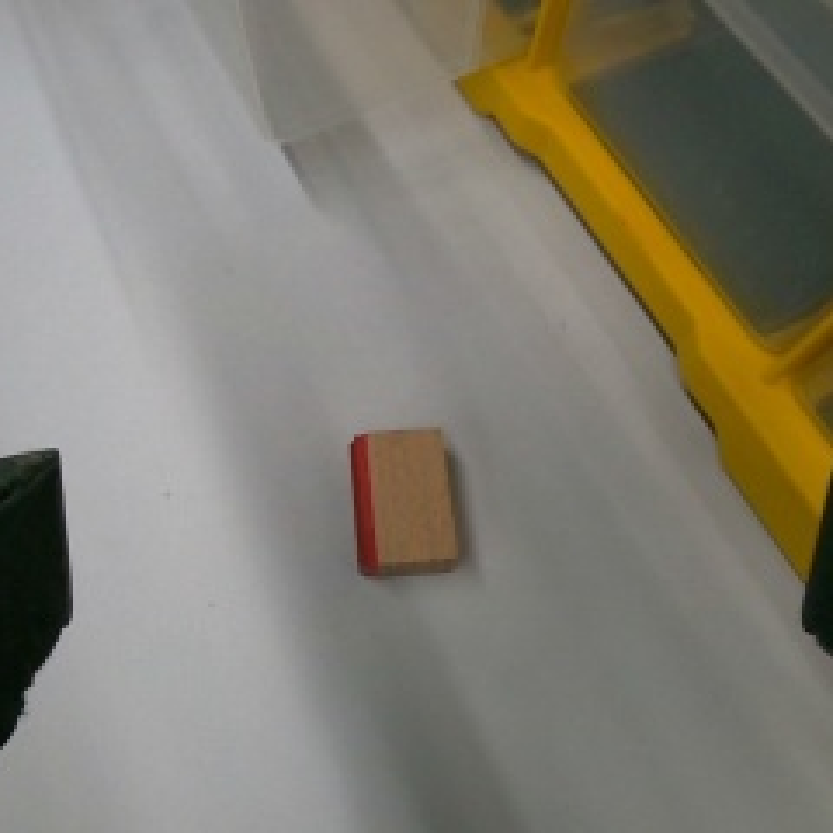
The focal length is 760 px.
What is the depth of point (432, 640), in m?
0.195
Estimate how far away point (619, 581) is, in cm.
20.1
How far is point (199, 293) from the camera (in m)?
0.234
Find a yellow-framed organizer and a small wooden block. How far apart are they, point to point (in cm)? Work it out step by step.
Yellow-framed organizer: at (734, 373), depth ≈ 19.9 cm
Small wooden block: at (407, 505), depth ≈ 19.3 cm
Offset in the image plane ≈ 9.3 cm
Depth offset = 19.9 - 19.3 = 0.6 cm
Distance = √(offset in the image plane² + depth offset²) = √(9.3² + 0.6²) = 9.3 cm
